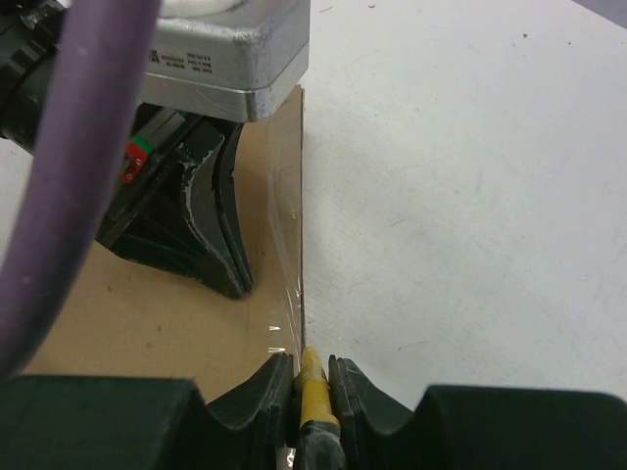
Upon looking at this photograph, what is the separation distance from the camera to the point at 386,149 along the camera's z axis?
0.312 metres

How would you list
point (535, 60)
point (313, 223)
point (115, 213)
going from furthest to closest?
point (535, 60) → point (313, 223) → point (115, 213)

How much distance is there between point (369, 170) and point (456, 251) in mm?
92

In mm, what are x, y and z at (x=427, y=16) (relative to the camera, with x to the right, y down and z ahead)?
(104, -195, 342)

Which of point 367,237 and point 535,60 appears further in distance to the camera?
point 535,60

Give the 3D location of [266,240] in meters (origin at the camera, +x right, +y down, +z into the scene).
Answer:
(-0.032, 0.005, 0.279)

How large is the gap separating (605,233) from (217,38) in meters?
0.335

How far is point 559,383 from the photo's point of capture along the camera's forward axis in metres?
0.281

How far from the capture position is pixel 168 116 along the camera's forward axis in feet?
0.487

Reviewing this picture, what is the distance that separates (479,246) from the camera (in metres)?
0.299

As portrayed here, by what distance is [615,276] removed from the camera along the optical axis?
0.983 ft

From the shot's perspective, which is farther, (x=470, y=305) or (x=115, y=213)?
(x=470, y=305)

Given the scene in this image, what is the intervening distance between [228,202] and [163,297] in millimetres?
103

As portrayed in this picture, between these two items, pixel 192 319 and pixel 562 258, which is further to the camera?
pixel 562 258

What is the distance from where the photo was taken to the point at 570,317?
0.291 m

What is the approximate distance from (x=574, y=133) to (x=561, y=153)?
23mm

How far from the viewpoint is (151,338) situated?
25.4cm

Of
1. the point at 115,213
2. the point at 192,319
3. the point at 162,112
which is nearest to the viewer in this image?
the point at 162,112

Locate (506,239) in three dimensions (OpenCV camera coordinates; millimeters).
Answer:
(154, 4, 302)

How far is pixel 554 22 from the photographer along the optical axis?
0.348 meters

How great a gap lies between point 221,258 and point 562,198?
0.907ft

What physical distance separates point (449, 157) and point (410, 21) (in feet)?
0.432

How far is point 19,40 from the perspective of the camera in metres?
0.121
